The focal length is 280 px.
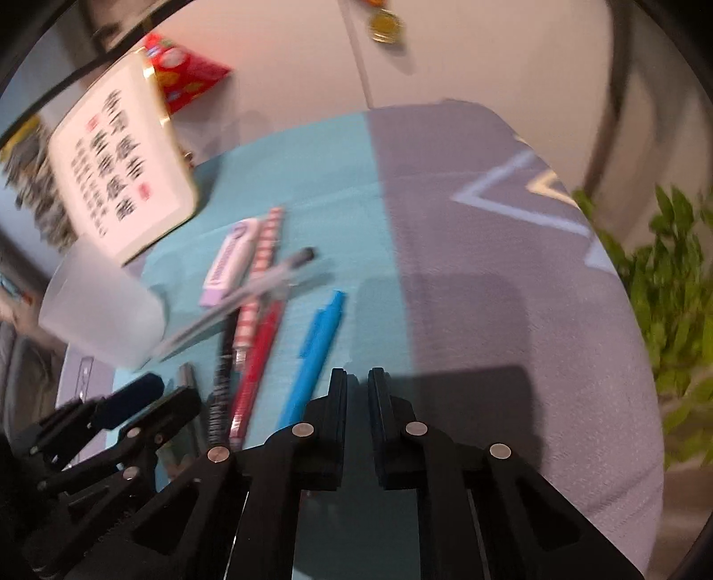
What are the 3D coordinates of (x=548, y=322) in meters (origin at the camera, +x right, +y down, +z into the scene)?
(0.104, 0.010, 0.120)

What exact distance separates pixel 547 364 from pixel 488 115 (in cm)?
28.7

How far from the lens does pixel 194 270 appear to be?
0.203m

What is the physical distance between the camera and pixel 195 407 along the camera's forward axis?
4.93 inches

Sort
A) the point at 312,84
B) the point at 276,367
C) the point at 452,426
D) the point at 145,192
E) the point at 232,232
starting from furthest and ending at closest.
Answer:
the point at 312,84 → the point at 145,192 → the point at 232,232 → the point at 276,367 → the point at 452,426

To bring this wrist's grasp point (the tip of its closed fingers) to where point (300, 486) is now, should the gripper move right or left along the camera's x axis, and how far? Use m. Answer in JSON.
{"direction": "left", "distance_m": 0.017}

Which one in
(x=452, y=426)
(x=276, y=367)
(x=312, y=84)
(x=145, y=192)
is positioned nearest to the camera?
(x=452, y=426)

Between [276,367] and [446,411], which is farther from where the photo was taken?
[276,367]

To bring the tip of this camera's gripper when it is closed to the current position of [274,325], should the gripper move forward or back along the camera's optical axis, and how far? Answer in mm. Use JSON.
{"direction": "forward", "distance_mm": 25}

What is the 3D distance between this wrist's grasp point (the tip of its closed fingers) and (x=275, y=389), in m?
0.045

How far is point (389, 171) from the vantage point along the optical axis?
0.206 m

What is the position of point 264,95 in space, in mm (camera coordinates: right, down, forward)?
(-170, -398, 391)

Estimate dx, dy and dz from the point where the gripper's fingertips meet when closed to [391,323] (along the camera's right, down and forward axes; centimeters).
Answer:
(1.8, -2.7, 1.3)

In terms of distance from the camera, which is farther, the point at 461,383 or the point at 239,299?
the point at 239,299

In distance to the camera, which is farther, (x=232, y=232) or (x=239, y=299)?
(x=232, y=232)

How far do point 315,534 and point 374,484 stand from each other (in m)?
0.040

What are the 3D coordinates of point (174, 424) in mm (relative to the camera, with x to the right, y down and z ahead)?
(-90, 60, 106)

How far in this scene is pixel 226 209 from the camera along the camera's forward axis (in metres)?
0.236

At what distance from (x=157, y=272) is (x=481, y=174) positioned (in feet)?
0.999

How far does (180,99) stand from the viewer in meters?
0.316

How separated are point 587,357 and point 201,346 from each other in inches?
9.21

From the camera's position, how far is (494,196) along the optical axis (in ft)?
0.555

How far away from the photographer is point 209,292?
0.549 feet

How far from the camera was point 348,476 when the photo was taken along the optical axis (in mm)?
108

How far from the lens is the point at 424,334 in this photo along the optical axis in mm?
135

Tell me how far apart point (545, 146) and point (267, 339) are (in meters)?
0.665

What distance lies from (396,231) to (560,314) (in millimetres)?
114
